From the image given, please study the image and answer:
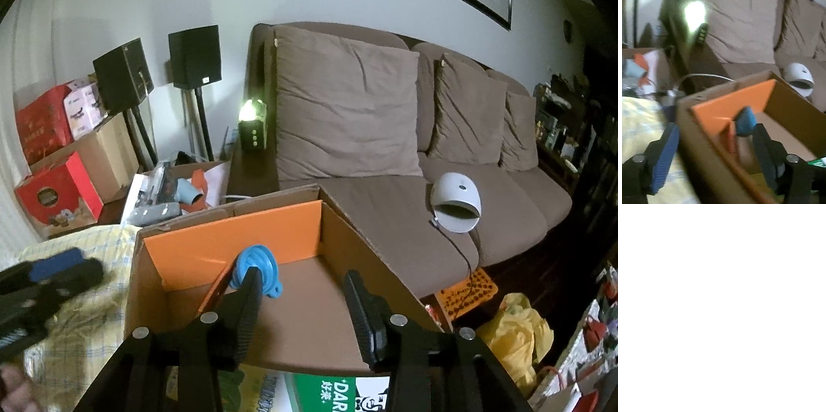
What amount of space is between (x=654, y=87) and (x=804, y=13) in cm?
118.1

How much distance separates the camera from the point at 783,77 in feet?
2.88

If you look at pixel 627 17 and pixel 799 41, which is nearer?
pixel 627 17

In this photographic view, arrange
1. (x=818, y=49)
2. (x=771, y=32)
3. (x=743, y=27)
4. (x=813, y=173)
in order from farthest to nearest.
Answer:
(x=818, y=49), (x=771, y=32), (x=743, y=27), (x=813, y=173)

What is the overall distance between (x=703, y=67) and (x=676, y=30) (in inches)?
10.04

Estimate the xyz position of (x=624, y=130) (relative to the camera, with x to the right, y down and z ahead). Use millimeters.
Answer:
(-166, 52, 234)

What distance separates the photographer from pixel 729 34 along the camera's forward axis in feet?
2.39

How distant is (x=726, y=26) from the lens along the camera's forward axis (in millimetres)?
710

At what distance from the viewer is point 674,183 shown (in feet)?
0.67

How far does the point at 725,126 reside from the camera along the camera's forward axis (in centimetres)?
33.0

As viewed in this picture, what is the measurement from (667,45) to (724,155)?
0.68m

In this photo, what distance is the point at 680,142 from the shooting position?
0.28 meters

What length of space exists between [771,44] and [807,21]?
0.48m

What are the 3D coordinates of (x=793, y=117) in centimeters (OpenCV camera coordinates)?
(16.8, 4.1, 37.1)

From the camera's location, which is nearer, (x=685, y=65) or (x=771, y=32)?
(x=685, y=65)

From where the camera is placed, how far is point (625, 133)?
232mm

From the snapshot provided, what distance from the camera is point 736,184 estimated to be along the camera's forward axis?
0.18 metres

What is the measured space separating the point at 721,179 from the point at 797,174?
153 millimetres

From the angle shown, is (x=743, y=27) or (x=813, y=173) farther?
(x=743, y=27)

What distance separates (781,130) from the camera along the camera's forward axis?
0.39 meters

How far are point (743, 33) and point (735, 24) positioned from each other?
0.07 metres

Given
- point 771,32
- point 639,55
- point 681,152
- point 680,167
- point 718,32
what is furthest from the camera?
point 771,32

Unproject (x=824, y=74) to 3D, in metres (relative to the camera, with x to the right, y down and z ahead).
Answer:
(0.834, -0.204, 1.154)
